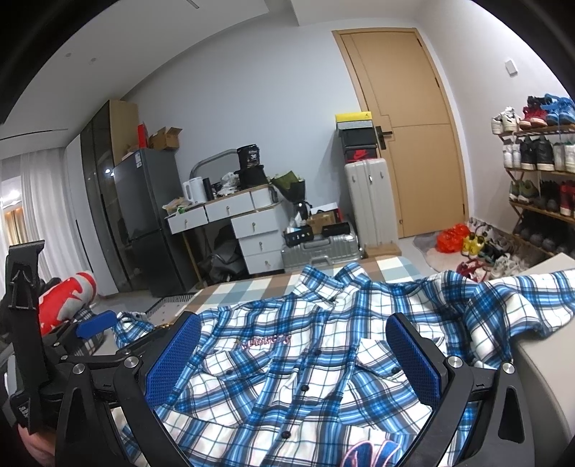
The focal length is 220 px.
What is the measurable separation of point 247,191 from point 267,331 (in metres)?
1.320

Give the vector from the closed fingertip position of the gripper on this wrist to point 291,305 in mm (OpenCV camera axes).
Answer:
(-8, 79, 337)

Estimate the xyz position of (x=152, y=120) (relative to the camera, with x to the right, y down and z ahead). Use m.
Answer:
(-1.631, -1.500, 1.818)

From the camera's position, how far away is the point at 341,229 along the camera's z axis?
4.518 feet

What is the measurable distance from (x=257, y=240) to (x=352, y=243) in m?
0.725

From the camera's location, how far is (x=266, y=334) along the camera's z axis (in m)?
0.420

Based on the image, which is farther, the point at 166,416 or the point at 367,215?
the point at 367,215

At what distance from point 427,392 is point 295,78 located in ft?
7.407

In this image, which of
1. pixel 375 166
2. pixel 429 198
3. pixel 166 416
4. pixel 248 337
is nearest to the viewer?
pixel 166 416

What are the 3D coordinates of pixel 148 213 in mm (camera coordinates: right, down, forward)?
(-1320, -342, 1666)

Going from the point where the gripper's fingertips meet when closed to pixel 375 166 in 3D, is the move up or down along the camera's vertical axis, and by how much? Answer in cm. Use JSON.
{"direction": "up", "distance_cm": 60.5}

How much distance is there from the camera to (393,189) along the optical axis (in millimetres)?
1832

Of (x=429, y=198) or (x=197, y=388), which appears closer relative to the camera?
(x=197, y=388)

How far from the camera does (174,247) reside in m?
1.829

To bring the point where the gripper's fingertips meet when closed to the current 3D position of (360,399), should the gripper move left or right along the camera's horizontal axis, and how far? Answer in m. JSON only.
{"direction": "right", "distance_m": 0.079}

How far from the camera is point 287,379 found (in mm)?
295

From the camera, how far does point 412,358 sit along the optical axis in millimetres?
81

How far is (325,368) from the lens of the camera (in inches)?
11.76

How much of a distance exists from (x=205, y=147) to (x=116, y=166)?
0.953 meters

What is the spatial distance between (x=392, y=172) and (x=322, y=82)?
3.461ft

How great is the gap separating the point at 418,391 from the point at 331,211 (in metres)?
1.572

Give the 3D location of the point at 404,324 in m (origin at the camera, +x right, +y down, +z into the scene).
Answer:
(0.053, 0.036, 0.095)

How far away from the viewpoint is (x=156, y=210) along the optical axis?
1.663m

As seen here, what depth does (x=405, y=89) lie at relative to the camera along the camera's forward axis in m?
1.489

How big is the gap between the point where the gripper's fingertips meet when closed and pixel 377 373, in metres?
0.209

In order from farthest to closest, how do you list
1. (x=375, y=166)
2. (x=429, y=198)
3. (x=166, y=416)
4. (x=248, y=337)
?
(x=429, y=198) → (x=375, y=166) → (x=248, y=337) → (x=166, y=416)

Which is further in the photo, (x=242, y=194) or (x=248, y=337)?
(x=242, y=194)
